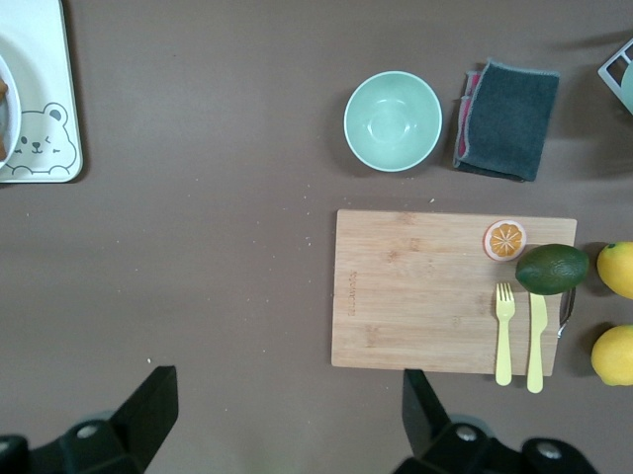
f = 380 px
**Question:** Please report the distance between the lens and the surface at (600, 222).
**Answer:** 53.0 centimetres

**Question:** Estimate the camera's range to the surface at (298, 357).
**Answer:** 59.5 centimetres

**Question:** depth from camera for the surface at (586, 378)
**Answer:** 57.5 centimetres

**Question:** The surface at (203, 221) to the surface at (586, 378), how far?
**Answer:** 62.3 centimetres

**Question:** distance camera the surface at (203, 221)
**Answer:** 56.2 centimetres

